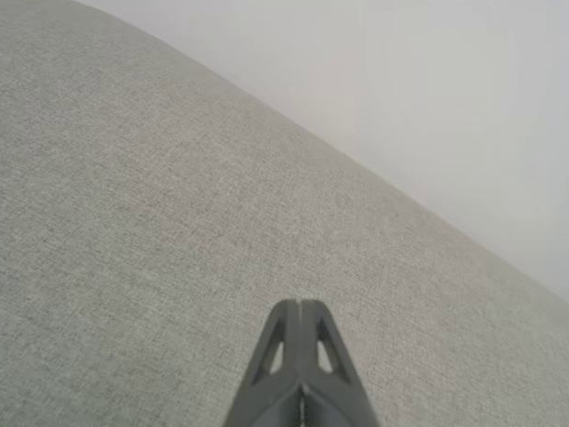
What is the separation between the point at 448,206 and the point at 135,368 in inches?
21.48

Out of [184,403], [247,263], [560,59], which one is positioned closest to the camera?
[184,403]

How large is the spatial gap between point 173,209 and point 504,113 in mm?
475

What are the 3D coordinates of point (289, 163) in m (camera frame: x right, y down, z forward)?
(0.003, -0.039, 0.359)

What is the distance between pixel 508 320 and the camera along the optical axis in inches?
13.00

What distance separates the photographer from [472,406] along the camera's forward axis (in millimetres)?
248

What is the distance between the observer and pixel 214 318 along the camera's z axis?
214mm

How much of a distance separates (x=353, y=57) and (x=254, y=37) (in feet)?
0.399

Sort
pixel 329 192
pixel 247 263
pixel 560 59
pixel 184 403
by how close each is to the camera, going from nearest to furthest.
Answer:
pixel 184 403
pixel 247 263
pixel 329 192
pixel 560 59

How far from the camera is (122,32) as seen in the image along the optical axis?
1.397ft

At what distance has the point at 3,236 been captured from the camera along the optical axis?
0.197 m

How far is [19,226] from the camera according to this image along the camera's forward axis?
204 millimetres

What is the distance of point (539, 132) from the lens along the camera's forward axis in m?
0.568

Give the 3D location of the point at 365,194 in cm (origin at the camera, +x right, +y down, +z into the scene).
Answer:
(6.8, -1.6, 38.3)

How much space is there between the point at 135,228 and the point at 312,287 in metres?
0.101

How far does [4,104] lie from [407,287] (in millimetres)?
269

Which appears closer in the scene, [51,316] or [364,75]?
[51,316]

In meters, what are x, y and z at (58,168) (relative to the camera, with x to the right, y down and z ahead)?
(-0.118, -0.023, 0.241)

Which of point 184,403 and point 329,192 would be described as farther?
point 329,192

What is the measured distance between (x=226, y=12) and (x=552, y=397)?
51.4 centimetres

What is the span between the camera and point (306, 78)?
0.577 m

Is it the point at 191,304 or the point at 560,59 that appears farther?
the point at 560,59

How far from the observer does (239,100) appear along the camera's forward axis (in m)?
0.416
